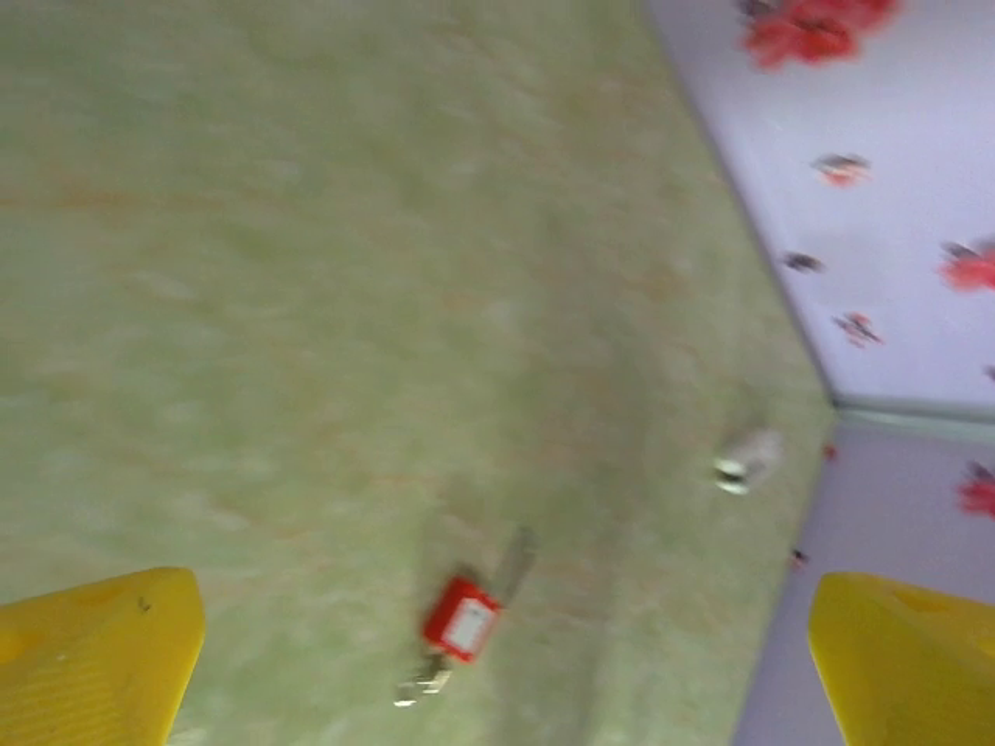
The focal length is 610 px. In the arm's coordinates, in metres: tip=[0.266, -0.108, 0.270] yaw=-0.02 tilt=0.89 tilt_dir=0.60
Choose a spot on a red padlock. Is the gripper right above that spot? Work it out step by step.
Red padlock: at (462, 617)
Where the gripper would land: (113, 415)
Gap right in the image ~ 0.195 m
Gap up in the image ~ -0.147 m
Image right, in the arm's axes = (cos(yaw), sin(yaw)) = (cos(-0.02), sin(-0.02)) = (1.000, -0.020)
Image up, in the arm's axes = (-sin(yaw), cos(yaw)) = (0.020, 1.000)
Move = gap right * image right + gap up * image up = 0.195 * (1.000, -0.020) + (-0.147) * (0.020, 1.000) = (0.192, -0.151) m
New position = tip + move = (0.266, -0.108) + (0.192, -0.151) = (0.458, -0.259) m
Length of the move = sqrt(0.192**2 + (-0.151)**2) = 0.244 m
Lined up (within 0.02 m)? 0.244 >= 0.02, so no
